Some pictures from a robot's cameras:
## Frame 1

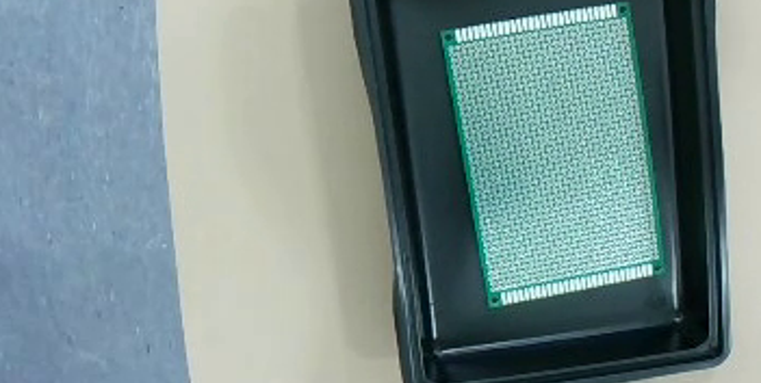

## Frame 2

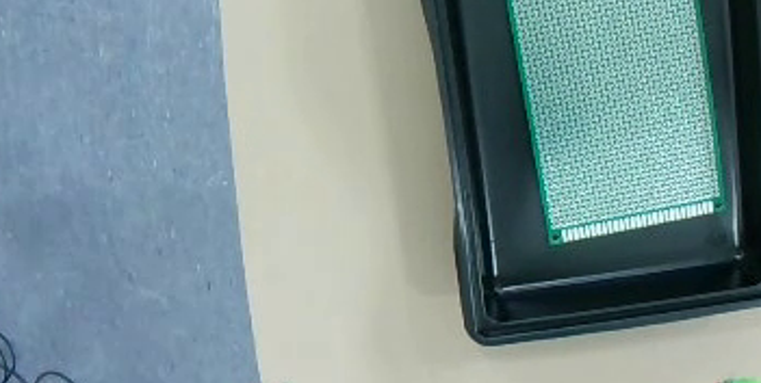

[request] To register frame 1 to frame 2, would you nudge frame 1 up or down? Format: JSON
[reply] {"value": "up"}
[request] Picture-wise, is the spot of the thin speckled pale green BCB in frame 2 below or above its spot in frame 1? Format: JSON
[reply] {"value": "above"}
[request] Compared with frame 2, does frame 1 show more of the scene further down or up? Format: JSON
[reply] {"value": "up"}
